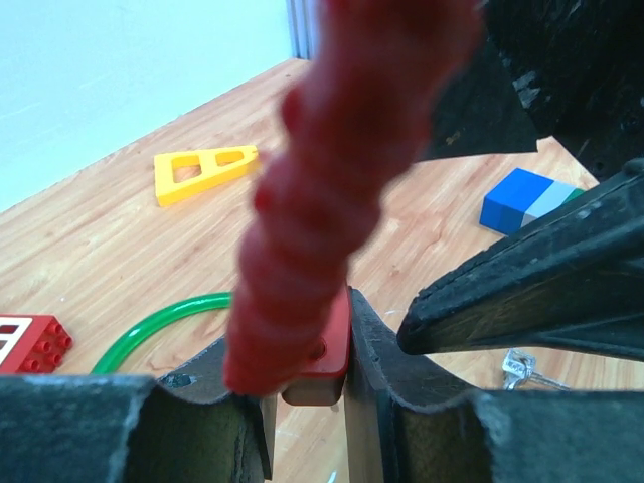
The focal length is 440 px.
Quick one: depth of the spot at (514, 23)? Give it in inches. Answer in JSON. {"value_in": 4.0}
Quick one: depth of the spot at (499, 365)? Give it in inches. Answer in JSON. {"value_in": 11.8}
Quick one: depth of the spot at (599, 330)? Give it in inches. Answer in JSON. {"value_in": 3.4}
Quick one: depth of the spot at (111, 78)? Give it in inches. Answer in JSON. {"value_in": 22.9}
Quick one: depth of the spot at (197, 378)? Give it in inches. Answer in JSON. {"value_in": 2.9}
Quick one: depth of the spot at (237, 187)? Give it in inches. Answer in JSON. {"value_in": 19.6}
